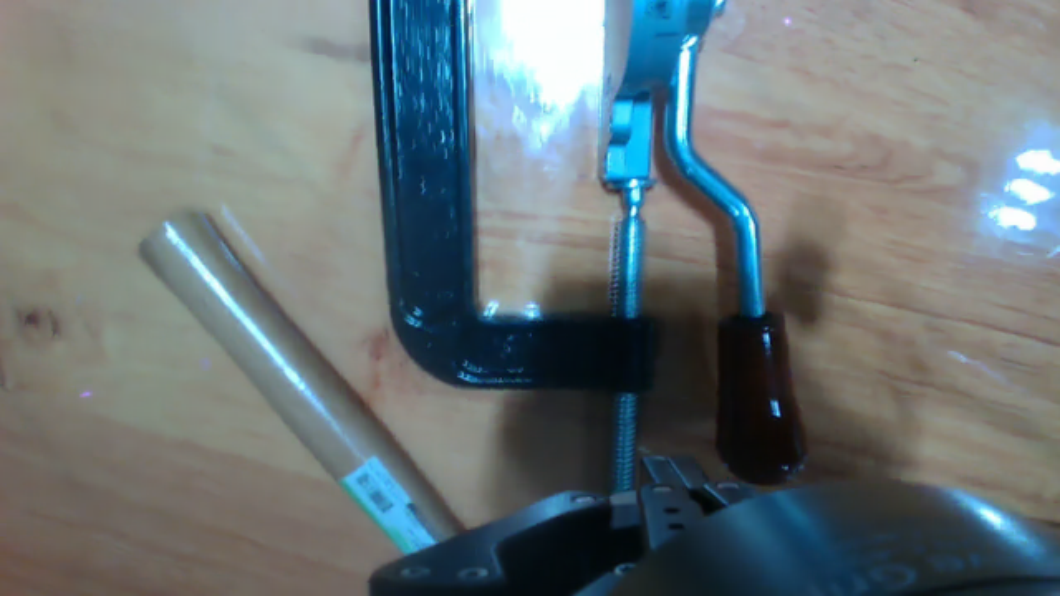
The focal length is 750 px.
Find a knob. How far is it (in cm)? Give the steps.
Pixel: (759, 419)
Opposite edges: (720, 403), (794, 396)
Size in the image = √((794 - 720)² + (403 - 396)²) = 74 px
Actual size ≈ 3.3 cm
Distance = focal length × actual size / size in the image = 750 × 3.3 / 74 = 33.4 cm
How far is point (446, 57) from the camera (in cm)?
35.4
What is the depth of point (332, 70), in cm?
36.9
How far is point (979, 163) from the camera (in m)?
0.375
